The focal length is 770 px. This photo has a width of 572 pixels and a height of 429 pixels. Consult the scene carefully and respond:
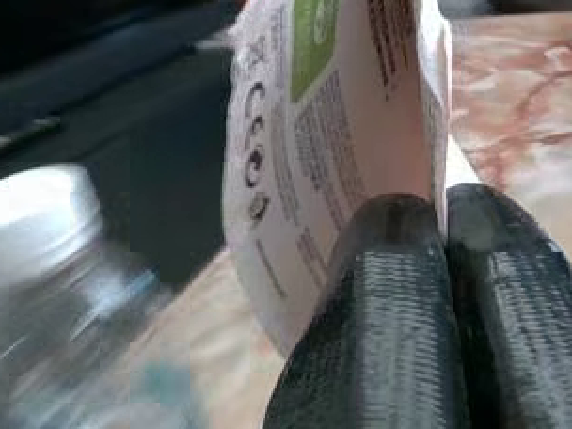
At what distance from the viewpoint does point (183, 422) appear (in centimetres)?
22.8

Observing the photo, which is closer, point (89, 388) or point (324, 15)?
point (324, 15)

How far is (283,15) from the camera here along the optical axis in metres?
0.133

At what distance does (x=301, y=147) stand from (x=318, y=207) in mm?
12

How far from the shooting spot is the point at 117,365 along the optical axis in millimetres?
211

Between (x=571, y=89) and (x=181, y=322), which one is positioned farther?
(x=571, y=89)

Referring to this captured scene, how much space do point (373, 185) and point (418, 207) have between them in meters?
0.050

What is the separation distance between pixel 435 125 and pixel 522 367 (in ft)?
0.165

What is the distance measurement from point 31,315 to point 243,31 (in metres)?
0.100

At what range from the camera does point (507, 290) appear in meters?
0.068

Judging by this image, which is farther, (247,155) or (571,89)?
(571,89)

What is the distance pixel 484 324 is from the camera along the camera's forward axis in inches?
2.61

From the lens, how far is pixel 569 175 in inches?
18.06

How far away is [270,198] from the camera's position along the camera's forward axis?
143mm

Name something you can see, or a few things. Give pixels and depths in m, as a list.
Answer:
- white paper packet [343, 78]: 0.133 m
- white cap [21, 226]: 0.195 m

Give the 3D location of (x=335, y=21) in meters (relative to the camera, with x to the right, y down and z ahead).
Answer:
(0.009, -0.033, 0.131)

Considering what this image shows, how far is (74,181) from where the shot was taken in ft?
0.684

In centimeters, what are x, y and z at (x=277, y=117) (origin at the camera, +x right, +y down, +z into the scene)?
(-0.1, -1.7, 13.7)
